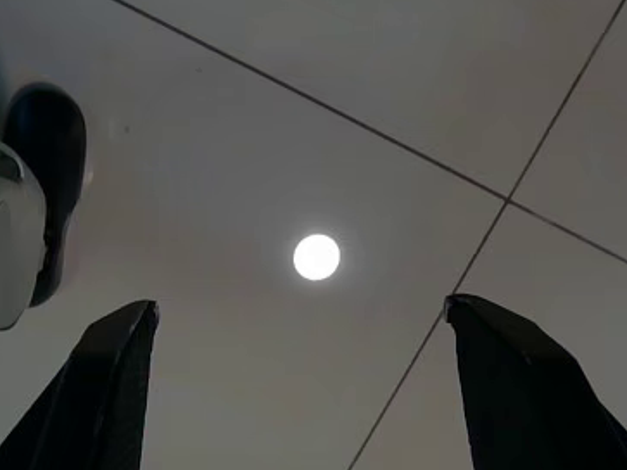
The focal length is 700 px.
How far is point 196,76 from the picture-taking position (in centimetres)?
61.4

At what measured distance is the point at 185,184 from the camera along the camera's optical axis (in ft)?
2.093

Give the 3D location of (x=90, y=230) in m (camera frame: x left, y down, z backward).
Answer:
(0.203, -0.005, -0.624)

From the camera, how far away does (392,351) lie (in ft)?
2.413

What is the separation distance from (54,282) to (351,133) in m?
0.306

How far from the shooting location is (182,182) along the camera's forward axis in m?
0.637

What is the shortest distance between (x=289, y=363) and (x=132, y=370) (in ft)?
2.080

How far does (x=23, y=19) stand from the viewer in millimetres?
566

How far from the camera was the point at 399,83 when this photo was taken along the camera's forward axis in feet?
2.167

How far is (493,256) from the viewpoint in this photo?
2.397 feet

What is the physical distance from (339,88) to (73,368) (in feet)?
1.922

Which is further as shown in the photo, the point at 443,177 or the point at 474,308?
the point at 443,177

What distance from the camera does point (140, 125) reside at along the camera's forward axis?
0.613 m

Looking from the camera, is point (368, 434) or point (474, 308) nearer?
point (474, 308)

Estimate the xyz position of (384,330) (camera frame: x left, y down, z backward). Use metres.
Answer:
(-0.071, 0.096, -0.727)

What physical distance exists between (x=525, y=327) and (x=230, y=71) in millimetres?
553

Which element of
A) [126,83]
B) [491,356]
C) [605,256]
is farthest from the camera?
[605,256]

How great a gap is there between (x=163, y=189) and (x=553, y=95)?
38.6 cm

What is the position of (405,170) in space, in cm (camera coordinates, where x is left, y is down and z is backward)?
(-8.7, -6.3, -68.7)

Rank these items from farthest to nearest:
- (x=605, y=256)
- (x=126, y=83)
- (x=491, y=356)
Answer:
(x=605, y=256) > (x=126, y=83) > (x=491, y=356)

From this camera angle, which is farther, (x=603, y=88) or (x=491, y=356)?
(x=603, y=88)

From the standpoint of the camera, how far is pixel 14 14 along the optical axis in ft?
1.850

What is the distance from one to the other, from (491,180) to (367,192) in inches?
4.98
